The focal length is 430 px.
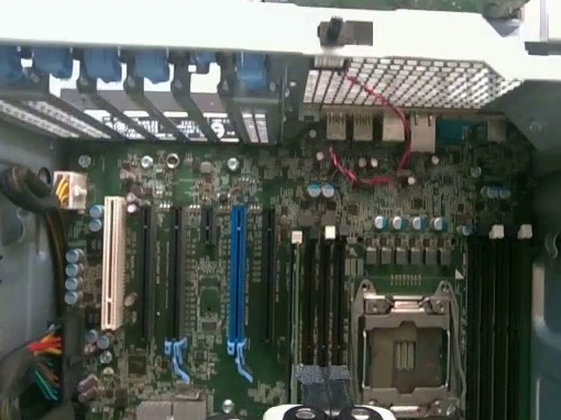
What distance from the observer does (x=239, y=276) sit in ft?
0.952

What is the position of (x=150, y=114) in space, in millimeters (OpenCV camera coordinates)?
(-68, -50, 232)

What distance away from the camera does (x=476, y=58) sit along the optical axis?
153 mm

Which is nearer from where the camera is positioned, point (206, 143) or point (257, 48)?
point (257, 48)

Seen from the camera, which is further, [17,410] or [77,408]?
[77,408]

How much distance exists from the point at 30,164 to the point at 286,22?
0.196m

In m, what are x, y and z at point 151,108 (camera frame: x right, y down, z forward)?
(-0.064, -0.051, 0.220)

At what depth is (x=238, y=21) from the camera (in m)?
0.151

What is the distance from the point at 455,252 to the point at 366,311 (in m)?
0.077

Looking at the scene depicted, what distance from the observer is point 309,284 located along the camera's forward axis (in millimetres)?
296

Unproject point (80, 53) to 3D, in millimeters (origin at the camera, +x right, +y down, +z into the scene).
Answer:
(-84, -66, 186)

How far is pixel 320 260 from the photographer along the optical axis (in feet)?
0.972

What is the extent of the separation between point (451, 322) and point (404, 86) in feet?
0.549

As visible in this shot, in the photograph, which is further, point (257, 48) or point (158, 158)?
point (158, 158)

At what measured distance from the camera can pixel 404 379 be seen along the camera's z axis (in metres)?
0.293

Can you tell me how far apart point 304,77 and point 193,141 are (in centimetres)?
10.6

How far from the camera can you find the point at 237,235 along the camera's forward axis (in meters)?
0.293

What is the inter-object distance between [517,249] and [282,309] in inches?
6.76

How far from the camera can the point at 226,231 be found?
0.986 feet

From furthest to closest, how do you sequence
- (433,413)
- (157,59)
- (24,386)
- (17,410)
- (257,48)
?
(433,413)
(24,386)
(17,410)
(157,59)
(257,48)

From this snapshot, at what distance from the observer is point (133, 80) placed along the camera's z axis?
193mm

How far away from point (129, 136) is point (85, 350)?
5.60 inches

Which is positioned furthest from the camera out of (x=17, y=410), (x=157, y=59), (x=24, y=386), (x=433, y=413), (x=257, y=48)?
(x=433, y=413)
